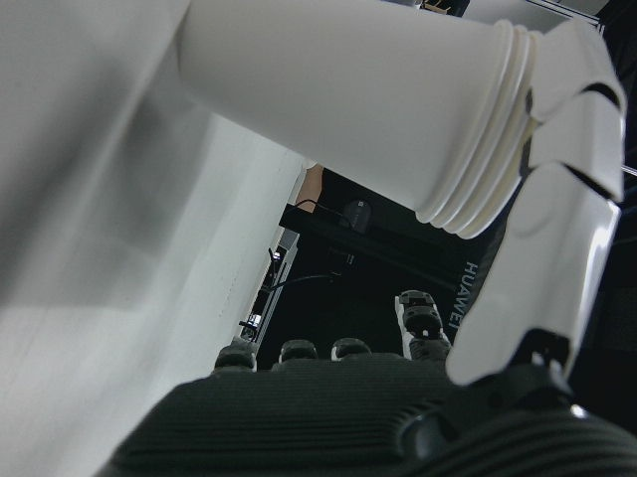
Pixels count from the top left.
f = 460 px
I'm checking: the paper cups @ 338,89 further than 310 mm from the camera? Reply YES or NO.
NO.

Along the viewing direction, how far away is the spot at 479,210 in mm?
168 mm.

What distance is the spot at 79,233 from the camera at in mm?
147 mm.

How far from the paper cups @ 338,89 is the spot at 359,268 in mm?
594 mm.

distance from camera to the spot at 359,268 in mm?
739 mm.

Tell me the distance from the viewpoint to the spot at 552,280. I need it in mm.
83 mm.

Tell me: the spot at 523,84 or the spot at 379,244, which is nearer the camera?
The spot at 523,84.

